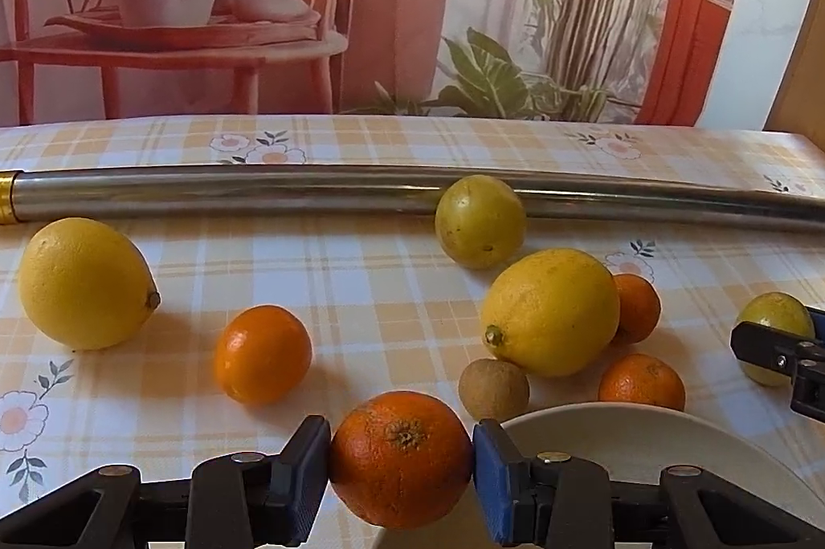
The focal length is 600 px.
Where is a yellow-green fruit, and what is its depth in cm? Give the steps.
Position in the image: (479, 221)
Edge pixels: (480, 175), (480, 271)
Size in the image = 271 - 175 = 96 px
Real size: about 4.9 cm
Distance from the camera = focal length * real size / size in the image = 600 * 4.9 / 96 = 30.6 cm
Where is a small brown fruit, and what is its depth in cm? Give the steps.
Position in the image: (494, 390)
Edge pixels: (457, 389), (530, 389)
Size in the image = 530 - 457 = 73 px
Real size: about 2.9 cm
Distance from the camera = focal length * real size / size in the image = 600 * 2.9 / 73 = 23.8 cm
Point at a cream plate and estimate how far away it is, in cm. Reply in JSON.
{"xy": [618, 437], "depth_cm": 21.6}
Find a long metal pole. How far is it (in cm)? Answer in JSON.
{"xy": [289, 192], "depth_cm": 31.7}
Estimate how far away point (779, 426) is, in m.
0.251
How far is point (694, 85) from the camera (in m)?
0.728
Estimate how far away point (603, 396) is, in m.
0.237
